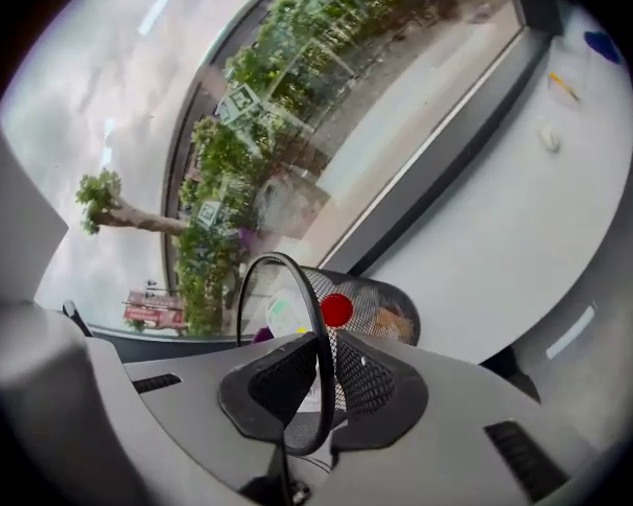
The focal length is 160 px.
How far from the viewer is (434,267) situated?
0.245m

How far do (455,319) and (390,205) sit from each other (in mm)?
238

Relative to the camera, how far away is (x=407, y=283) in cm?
27.9

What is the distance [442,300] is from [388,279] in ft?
0.381

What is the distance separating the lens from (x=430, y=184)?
228mm

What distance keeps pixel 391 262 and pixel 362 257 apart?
6.3 cm

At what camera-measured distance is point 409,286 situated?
0.900ft

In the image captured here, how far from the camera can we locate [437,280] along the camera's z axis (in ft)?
0.775

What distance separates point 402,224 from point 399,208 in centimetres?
3.2

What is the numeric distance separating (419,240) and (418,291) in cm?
9.7

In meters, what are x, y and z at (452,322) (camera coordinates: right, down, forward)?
(0.225, 0.115, 0.198)

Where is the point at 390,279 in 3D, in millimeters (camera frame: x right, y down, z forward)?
(155, 56, 311)

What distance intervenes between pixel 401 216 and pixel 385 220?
0.106ft

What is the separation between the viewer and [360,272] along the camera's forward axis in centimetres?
36.5

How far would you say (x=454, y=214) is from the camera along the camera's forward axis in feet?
0.741

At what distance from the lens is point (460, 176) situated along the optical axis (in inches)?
8.63

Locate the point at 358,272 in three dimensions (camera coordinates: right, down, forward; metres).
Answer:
(0.099, 0.045, 0.362)

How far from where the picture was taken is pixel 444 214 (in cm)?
24.1
